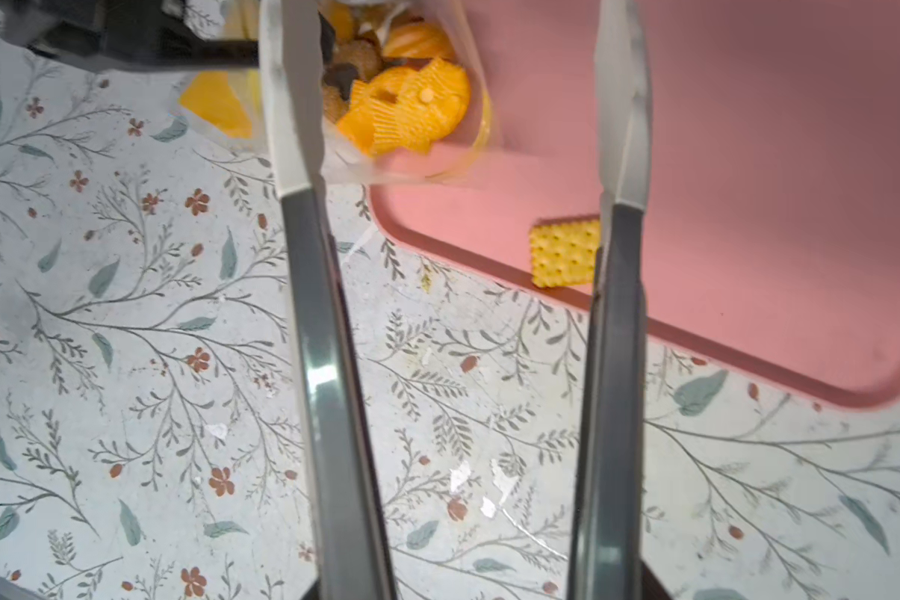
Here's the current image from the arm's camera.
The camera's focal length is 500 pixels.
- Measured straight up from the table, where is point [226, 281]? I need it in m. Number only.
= 0.000
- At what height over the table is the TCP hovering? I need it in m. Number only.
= 0.194
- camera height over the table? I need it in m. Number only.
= 0.289
